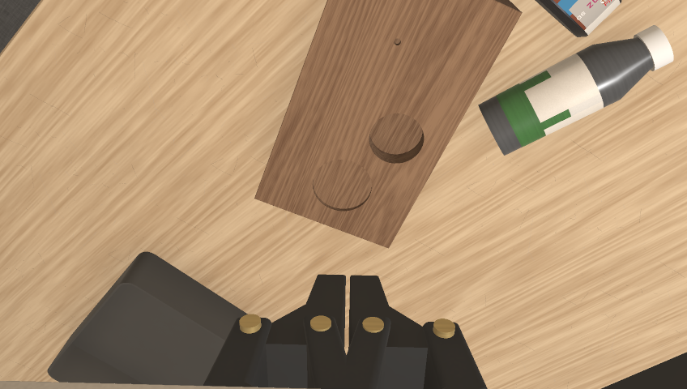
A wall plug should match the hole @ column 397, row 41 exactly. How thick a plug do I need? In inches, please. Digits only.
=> 0.2
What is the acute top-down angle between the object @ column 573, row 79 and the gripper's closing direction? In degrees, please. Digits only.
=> 33
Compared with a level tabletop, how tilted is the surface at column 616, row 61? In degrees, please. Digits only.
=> 40
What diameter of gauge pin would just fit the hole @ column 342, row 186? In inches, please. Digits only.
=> 1.8
